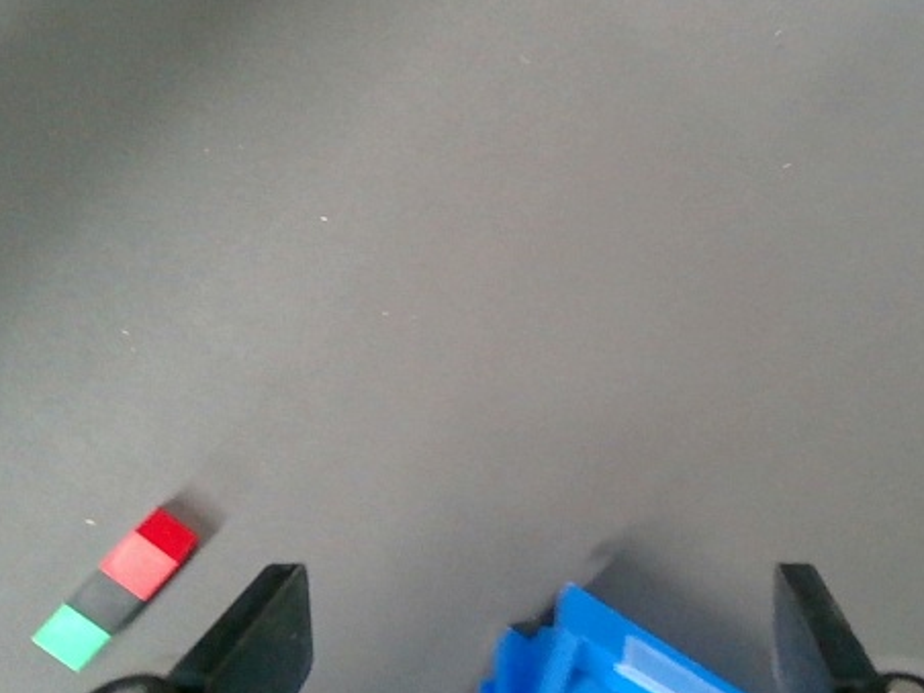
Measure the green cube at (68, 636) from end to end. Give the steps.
Actual span ≈ 4.0 cm
Endpoints: (47, 621), (95, 655)
Span in pixels = √((95 − 47)² + (655 − 621)²) = 59 px
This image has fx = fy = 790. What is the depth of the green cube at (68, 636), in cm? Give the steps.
Depth = focal length × actual span / span in pixels = 790 × 4.0 / 59 = 53.6 cm
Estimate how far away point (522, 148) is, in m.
0.492
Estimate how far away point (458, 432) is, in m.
0.532
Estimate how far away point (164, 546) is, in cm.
51.1
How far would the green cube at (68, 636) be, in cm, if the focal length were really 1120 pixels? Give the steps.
Depth = focal length × actual span / span in pixels = 1120 × 4.0 / 59 = 75.9 cm
